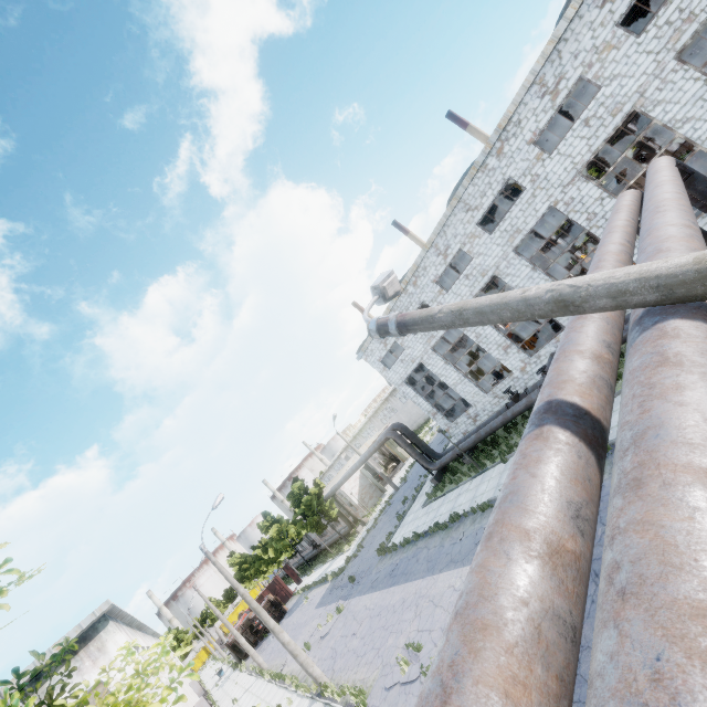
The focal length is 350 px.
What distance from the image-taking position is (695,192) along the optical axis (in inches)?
379

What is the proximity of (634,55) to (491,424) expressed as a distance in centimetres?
1763

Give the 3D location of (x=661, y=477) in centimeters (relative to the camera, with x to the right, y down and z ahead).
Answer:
(121, 49, 138)

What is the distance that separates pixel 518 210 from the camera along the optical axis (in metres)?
18.7

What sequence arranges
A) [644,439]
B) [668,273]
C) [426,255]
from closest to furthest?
[644,439]
[668,273]
[426,255]

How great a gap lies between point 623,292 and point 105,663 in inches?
883

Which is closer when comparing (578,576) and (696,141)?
(578,576)

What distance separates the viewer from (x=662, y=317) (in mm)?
2398

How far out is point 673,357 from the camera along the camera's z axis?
198 cm

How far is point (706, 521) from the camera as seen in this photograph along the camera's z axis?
1.17 meters

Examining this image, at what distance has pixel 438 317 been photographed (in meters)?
3.54

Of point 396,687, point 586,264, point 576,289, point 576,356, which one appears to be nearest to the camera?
point 576,289

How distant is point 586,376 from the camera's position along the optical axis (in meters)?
3.15

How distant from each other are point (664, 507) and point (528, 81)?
20.4m

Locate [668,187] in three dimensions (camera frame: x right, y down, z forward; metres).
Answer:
(5.21, -2.74, 5.84)

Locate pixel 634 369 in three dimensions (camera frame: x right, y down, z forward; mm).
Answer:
(1712, 98, 2152)

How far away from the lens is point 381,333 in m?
4.08

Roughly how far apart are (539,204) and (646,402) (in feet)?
64.6

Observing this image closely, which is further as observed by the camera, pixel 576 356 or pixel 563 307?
pixel 576 356

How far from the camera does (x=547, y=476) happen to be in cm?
231

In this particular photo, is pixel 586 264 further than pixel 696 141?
Yes

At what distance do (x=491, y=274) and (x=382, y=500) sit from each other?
29.1 m

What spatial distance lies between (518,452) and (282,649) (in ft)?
120
